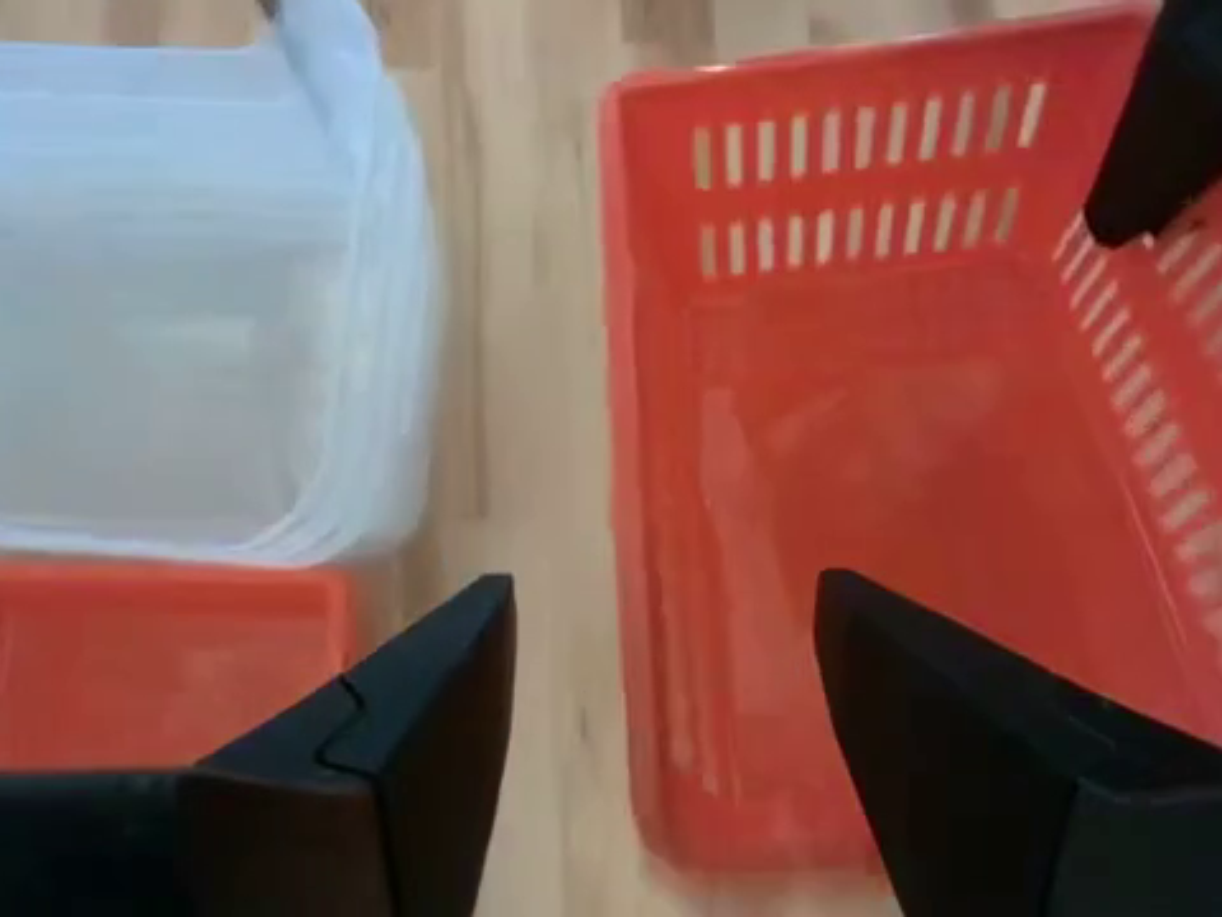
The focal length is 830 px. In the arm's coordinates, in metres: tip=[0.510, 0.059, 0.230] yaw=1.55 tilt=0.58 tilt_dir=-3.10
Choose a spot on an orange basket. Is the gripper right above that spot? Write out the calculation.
Orange basket: at (877, 278)
Spot straight below the gripper: (638, 644)
Offset right in the picture ≈ 0.069 m
Offset up in the picture ≈ 0.100 m
Picture right, in the arm's axes = (cos(yaw), sin(yaw)) = (cos(1.55), sin(1.55)) = (0.021, 1.000)
Picture up, in the arm's axes = (-sin(yaw), cos(yaw)) = (-1.000, 0.021)
Move = offset right · picture right + offset up · picture up = 0.069 · (0.021, 1.000) + 0.100 · (-1.000, 0.021) = (-0.099, 0.071) m
Goal = tip + move = (0.510, 0.059) + (-0.099, 0.071) = (0.411, 0.130) m
Length of the move = √((-0.099)² + 0.071²) = 0.122 m
Lined up (within 0.02 m)? 0.122 ≥ 0.02, so no
